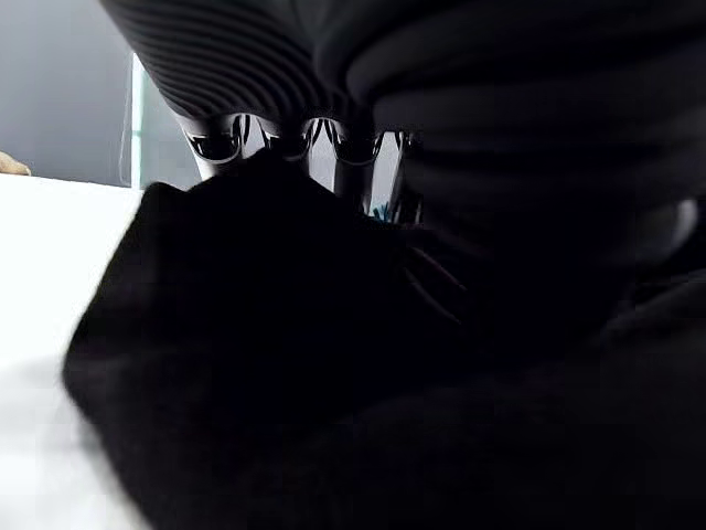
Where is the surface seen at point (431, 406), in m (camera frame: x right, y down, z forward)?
(0.013, 0.024, 0.060)

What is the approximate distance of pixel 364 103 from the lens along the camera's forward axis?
0.062 meters

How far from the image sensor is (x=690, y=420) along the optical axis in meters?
0.051

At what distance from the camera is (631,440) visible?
5.1 centimetres

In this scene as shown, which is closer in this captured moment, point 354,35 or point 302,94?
point 354,35

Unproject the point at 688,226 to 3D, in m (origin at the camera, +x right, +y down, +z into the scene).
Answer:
(0.058, -0.009, 0.059)

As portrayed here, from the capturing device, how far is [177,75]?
0.253 ft

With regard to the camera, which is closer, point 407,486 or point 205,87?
point 407,486

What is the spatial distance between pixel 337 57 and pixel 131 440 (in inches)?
3.01

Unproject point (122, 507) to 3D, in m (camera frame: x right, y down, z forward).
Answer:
(-0.080, 0.077, 0.111)

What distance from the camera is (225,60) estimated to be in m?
0.067

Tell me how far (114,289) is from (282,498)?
0.058 meters

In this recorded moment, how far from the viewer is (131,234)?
83mm

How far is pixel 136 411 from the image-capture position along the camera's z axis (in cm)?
6.5

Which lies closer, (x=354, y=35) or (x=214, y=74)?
(x=354, y=35)

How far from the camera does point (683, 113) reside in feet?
0.161

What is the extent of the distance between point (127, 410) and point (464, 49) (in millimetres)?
85

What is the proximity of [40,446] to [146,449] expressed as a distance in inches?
4.32

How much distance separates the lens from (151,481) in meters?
0.060

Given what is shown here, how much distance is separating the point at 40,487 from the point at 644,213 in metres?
0.193

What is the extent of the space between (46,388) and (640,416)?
0.675 ft
